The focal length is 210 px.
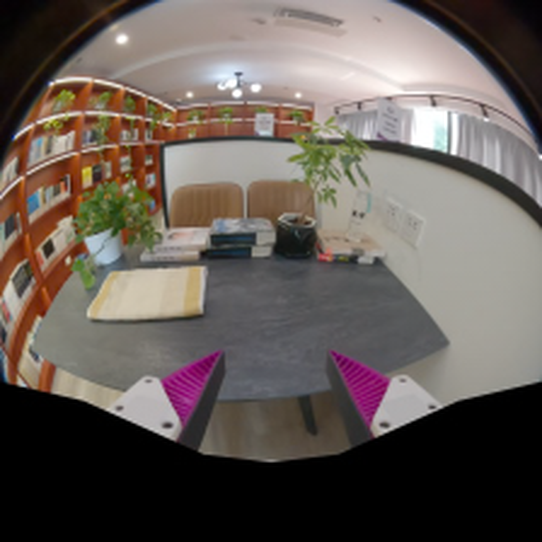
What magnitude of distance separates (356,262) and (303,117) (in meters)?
4.773

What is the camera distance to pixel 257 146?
4.808 ft

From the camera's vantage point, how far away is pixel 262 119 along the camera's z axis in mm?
1395

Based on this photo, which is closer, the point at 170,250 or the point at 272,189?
the point at 170,250

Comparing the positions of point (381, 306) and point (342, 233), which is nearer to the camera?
point (381, 306)

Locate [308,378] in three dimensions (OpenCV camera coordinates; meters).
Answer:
(0.067, 0.195, 0.342)

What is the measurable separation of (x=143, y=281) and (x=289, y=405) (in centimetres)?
88.1

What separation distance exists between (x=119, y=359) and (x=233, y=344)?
25.3 cm

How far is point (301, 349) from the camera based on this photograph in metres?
0.399

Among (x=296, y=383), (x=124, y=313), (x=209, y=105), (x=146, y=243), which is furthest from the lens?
(x=209, y=105)

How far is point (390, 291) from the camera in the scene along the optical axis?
57.1 cm

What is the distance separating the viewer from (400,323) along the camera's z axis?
45.9cm

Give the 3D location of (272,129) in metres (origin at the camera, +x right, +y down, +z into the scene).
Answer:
(0.006, -1.143, 1.444)

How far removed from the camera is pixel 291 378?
34.1cm

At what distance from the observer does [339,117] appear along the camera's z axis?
3711 mm

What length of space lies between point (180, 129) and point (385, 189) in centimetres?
494.4

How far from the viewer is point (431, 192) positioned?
0.441m

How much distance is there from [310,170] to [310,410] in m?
0.973

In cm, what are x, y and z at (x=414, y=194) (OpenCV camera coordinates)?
(44.8, -23.6, 51.6)

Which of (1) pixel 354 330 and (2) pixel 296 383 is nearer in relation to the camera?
(2) pixel 296 383

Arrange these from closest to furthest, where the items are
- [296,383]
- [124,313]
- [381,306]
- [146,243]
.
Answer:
[296,383]
[124,313]
[381,306]
[146,243]

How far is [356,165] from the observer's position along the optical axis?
49.7cm

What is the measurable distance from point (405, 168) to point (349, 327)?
542 mm
